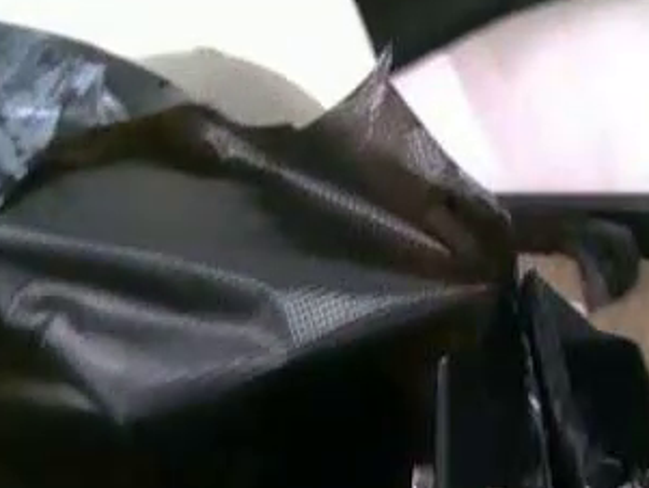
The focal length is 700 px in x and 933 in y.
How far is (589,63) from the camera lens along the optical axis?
428 millimetres

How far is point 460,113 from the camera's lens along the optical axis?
50.9 centimetres

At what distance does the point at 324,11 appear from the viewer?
0.50 m

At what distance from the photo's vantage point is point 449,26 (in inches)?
16.04

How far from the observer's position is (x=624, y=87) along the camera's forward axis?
1.405ft

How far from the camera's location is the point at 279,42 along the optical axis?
1.774ft

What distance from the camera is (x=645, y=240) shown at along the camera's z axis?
0.51m
